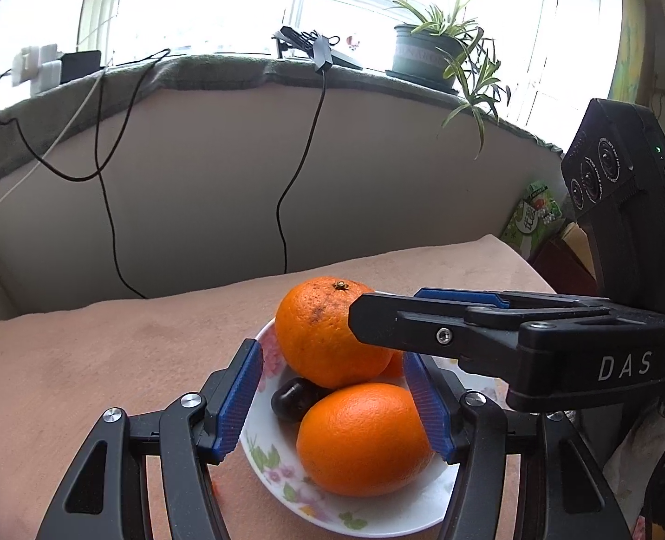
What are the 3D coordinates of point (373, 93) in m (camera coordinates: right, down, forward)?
(0.056, -0.241, 0.332)

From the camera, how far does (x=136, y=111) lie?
21.7cm

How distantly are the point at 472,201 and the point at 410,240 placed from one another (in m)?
0.187

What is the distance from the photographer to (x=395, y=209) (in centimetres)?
49.1

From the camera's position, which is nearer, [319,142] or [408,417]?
[408,417]

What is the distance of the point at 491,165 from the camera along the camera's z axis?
534 mm

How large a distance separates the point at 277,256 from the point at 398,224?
23.5 cm

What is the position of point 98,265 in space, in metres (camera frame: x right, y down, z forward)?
(-0.322, -0.006, 0.296)

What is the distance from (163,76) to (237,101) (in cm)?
9.3

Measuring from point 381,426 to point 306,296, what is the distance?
0.080 m

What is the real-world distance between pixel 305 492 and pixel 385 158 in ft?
1.391

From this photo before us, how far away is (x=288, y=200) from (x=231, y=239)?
9.6 cm

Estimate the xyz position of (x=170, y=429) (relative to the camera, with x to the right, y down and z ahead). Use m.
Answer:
(-0.045, 0.044, 0.061)

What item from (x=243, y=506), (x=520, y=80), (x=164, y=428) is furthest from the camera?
(x=520, y=80)

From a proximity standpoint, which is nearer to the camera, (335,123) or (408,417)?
(408,417)

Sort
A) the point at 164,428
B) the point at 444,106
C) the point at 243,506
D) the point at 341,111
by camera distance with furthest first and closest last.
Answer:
the point at 444,106 → the point at 341,111 → the point at 243,506 → the point at 164,428

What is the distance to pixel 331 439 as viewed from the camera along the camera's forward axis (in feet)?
0.375

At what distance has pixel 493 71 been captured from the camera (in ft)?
0.892

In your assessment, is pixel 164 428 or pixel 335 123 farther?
pixel 335 123

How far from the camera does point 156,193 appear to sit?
28.6 centimetres

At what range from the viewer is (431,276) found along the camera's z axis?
1.037ft

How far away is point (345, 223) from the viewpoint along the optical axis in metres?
0.458

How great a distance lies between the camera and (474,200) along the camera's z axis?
0.585m
